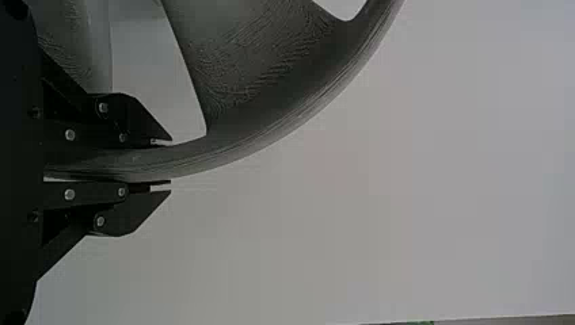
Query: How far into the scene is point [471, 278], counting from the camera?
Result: ~267 millimetres
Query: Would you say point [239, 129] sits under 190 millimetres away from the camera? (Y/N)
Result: Y
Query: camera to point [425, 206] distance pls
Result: ~260 millimetres
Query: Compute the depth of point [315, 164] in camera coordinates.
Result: ~249 millimetres
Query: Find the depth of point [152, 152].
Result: ~121 millimetres
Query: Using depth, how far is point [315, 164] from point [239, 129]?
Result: ~130 millimetres
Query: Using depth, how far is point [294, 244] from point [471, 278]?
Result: ~168 millimetres
